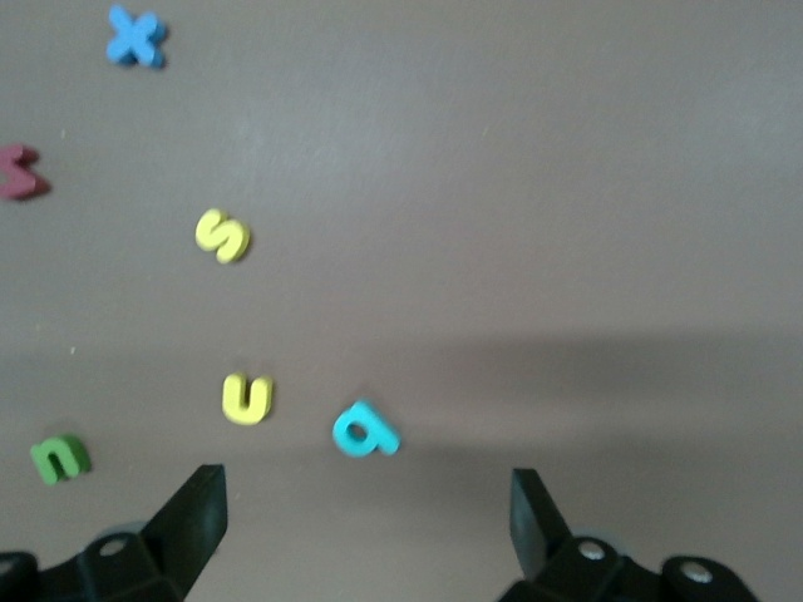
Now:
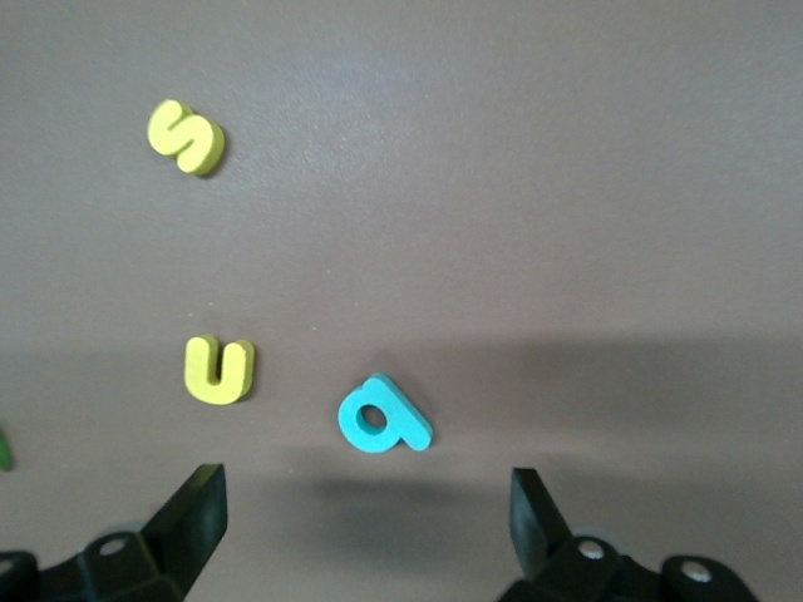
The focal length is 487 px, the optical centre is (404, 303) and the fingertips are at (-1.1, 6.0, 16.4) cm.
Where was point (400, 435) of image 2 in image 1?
[376, 444]
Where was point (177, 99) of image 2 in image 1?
[217, 207]
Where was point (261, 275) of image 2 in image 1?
[277, 330]
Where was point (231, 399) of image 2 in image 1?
[256, 420]
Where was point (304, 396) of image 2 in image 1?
[308, 417]
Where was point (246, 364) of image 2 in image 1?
[267, 394]
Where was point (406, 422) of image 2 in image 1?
[381, 434]
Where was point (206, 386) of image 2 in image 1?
[238, 411]
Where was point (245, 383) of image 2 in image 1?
[266, 407]
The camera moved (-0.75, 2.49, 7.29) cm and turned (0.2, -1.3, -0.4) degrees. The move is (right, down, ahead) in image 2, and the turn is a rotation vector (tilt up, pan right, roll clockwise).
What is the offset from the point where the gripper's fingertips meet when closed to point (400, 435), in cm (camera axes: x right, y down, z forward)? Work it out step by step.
In image 1: (376, 444)
Lens distortion: small, but the parallax is too slight for a reliable depth
Depth by eye ≈ 17.1 cm
Right of the camera = (x − centre x) × depth ÷ focal length = (400 − 404) × 17.1 ÷ 487 = -0.1 cm
Down from the camera = (y − centre y) × depth ÷ focal length = (435 − 303) × 17.1 ÷ 487 = 4.6 cm
From the fingertips = (right, down, depth) − fingertips = (-0.1, 4.6, 17.1) − (-1.1, 6.0, 16.4) = (1.0, -1.4, 0.7) cm
If I closed now, would that point be between the fingertips? maybe
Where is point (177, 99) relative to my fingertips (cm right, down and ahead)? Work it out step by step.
In image 1: (217, 207)
Lens distortion: small
Without the rotation = (217, 207) rotated by (-0.2, 1.3, 0.4) degrees = (230, 208)
Disparity in y = 208 − 99 = 109 px
Pixels from centre = 208 − 303 = -95 px
Depth = (focal length × move down − pixels from centre × move ahead) ÷ disparity = (487 × 2.49 − (-95) × 7.29) ÷ 109 = (1212.63 − (-692.55)) ÷ 109 = 1905.18 ÷ 109 = 17.5 cm
Right of the camera = (x − centre x) × depth ÷ focal length = (177 − 404) × 17.5 ÷ 487 = -8.2 cm
Down from the camera = (y − centre y) × depth ÷ focal length = (99 − 303) × 17.5 ÷ 487 = -7.3 cm
From the fingertips = (right, down, depth) − fingertips = (-8.2, -7.3, 17.5) − (-1.1, 6.0, 16.4) = (-7.1, -13.3, 1.1) cm
If I closed now, would that point be between the fingertips? no
